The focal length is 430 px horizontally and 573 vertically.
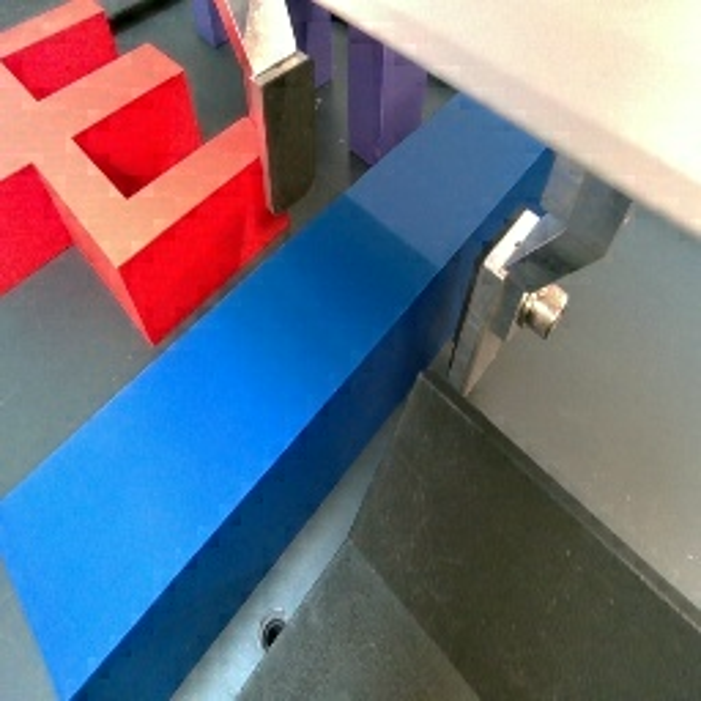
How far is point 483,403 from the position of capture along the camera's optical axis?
139 millimetres

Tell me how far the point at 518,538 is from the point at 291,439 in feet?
0.166

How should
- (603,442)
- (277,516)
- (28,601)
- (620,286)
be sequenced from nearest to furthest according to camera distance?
(28,601) → (277,516) → (603,442) → (620,286)

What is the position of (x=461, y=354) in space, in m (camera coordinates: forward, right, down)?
(0.132, 0.037, 0.000)

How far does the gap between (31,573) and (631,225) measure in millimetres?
216

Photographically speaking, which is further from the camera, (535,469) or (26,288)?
(26,288)

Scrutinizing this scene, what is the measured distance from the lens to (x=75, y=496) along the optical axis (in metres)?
0.089

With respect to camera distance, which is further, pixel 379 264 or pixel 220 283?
pixel 220 283

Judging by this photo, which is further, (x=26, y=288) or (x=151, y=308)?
(x=26, y=288)

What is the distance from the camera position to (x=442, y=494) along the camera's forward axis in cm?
9.8

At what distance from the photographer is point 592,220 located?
0.091 metres

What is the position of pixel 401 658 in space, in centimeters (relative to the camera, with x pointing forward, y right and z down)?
(10.0, 1.4, 5.4)

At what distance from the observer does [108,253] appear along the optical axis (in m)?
0.132

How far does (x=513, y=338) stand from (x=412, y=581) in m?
0.079

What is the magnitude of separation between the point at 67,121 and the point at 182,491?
14.1cm

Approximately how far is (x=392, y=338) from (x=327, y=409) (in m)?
0.024

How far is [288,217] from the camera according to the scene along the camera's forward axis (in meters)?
0.180

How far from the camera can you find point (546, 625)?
88 mm

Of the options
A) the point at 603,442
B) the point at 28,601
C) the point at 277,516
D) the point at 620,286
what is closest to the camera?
the point at 28,601

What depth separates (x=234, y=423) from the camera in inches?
3.79

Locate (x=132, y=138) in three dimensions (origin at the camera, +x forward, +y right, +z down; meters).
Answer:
(0.180, -0.089, -0.068)

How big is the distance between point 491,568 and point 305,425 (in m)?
0.047

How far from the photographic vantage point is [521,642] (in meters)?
0.090
